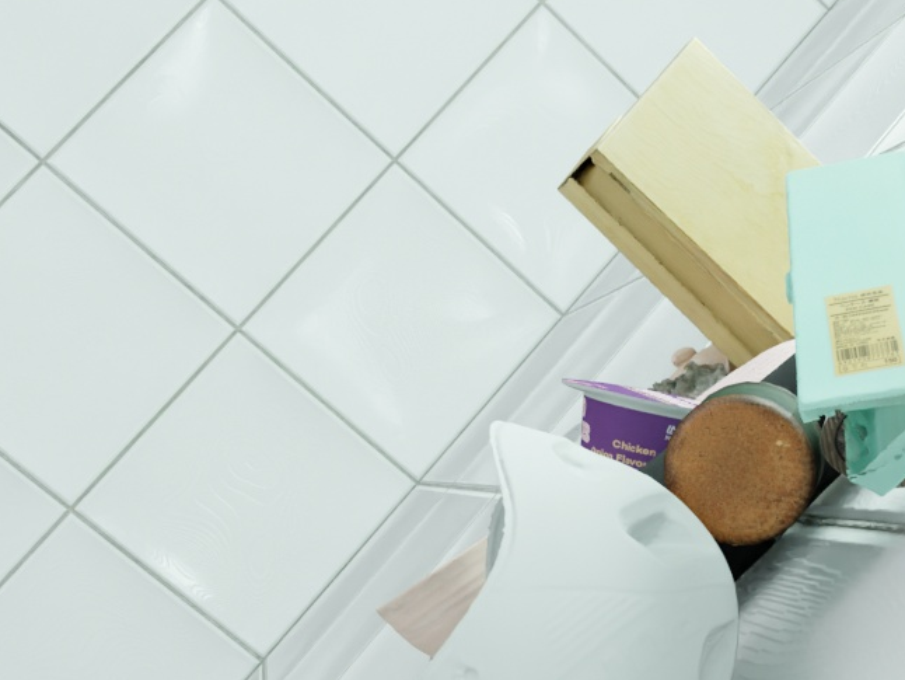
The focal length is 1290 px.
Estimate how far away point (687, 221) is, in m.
0.988
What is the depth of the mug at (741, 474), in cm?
71.3
